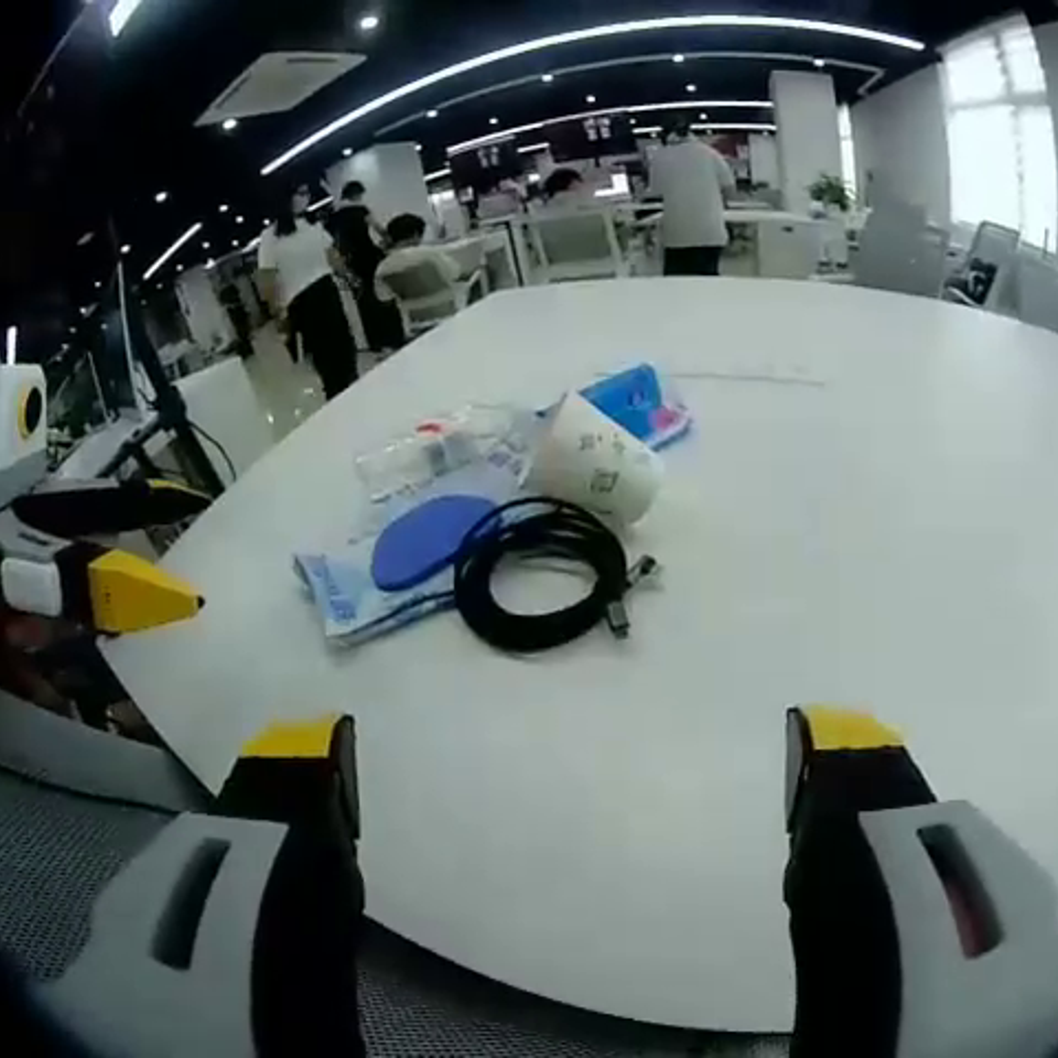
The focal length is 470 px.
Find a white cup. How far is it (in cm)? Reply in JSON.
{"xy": [591, 463], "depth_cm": 28.8}
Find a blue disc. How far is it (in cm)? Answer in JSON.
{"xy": [415, 545], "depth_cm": 33.5}
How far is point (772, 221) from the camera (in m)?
2.257
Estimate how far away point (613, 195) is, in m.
2.619
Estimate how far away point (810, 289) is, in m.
0.812
